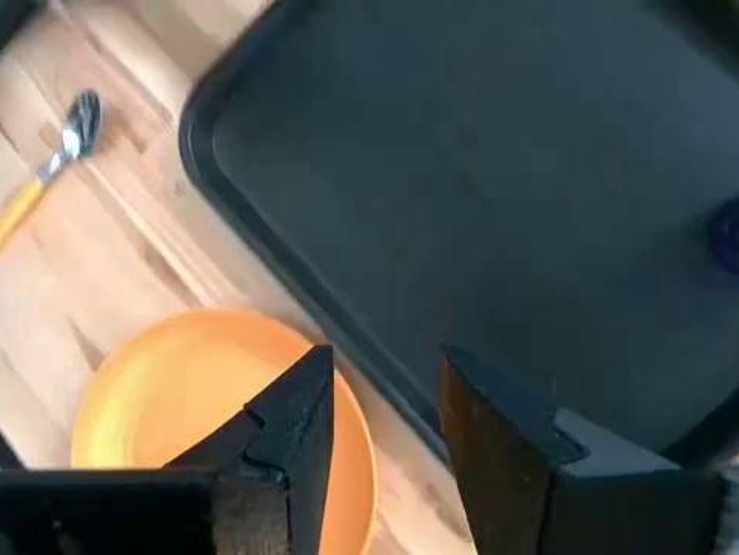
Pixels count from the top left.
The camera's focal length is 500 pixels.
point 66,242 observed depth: 434 mm
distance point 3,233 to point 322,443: 493 mm
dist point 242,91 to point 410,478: 337 mm
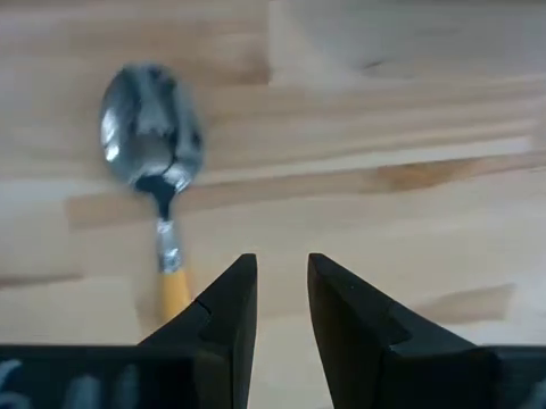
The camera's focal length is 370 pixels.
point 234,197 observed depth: 184 mm
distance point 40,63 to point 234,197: 100 mm
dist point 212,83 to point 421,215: 141 mm
